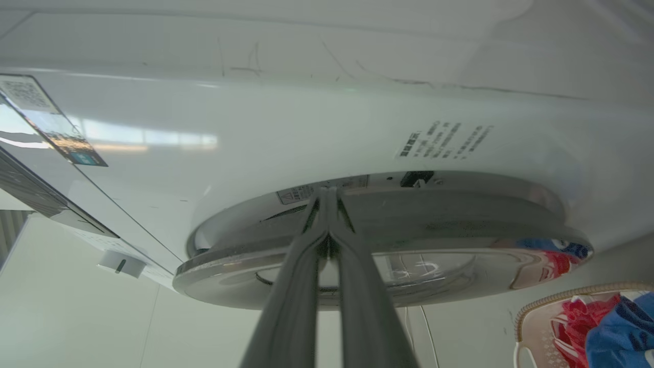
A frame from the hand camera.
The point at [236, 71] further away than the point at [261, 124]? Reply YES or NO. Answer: NO
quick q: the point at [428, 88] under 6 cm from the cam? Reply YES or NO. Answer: NO
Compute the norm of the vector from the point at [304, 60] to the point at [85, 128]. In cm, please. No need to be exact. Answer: The real-world distance between the point at [304, 60] and the point at [85, 128] is approximately 13 cm.
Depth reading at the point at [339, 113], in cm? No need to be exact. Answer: Measured from the camera, the point at [339, 113] is 14 cm away.
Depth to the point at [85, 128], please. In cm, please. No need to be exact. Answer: The distance from the camera to the point at [85, 128] is 14 cm.
